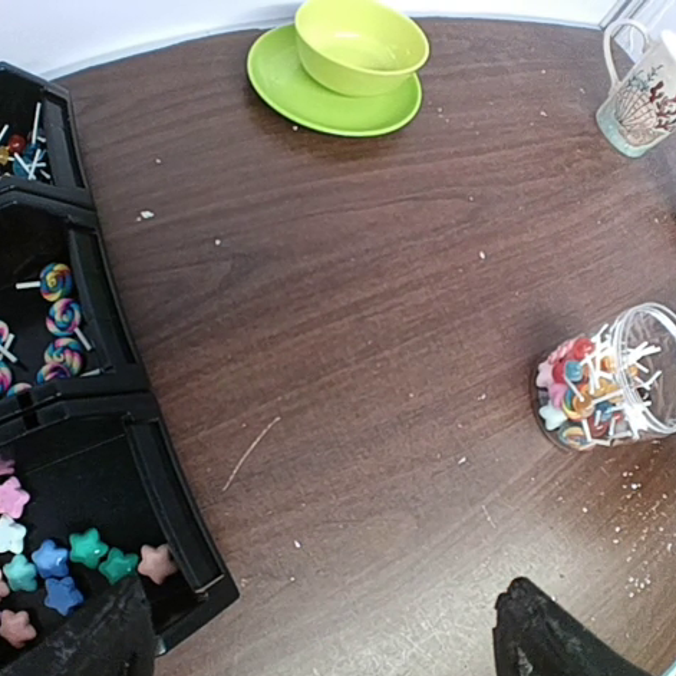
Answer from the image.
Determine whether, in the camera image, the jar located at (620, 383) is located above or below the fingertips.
Above.

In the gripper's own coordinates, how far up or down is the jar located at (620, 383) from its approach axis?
3.0 cm down.

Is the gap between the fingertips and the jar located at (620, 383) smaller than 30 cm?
Yep.

